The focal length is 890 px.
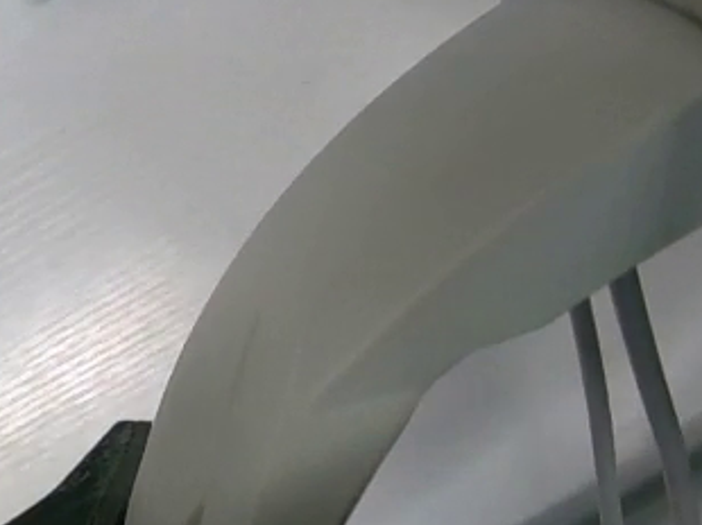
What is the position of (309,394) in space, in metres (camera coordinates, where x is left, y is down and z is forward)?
(0.003, 0.011, 0.073)

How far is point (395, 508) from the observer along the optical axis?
31.4 centimetres

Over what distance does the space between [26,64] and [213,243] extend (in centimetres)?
9.2

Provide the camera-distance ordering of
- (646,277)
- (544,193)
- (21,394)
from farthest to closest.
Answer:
(646,277)
(21,394)
(544,193)

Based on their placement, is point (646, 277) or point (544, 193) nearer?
point (544, 193)

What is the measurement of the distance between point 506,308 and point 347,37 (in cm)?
26.3

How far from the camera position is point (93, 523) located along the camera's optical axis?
0.093 metres

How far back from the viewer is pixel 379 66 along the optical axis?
32.3 cm

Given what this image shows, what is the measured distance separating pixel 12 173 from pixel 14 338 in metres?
0.059

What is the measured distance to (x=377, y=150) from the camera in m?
0.083

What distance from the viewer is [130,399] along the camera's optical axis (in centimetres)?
30.6

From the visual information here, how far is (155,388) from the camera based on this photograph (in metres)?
0.307

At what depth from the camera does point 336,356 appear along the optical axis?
73 mm

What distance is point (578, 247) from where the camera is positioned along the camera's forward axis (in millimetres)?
74

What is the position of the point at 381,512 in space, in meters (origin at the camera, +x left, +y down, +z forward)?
(-0.011, 0.089, 0.313)

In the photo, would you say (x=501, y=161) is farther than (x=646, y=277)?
No

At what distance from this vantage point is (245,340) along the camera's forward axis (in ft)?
0.269

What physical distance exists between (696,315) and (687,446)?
0.046 meters

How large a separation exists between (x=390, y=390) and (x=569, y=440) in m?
0.264

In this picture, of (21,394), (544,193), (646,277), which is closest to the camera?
(544,193)

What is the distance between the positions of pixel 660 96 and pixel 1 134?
27.9cm

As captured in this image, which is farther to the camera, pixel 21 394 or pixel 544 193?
pixel 21 394

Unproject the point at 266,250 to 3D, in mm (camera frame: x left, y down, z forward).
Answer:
(8, -1, 87)
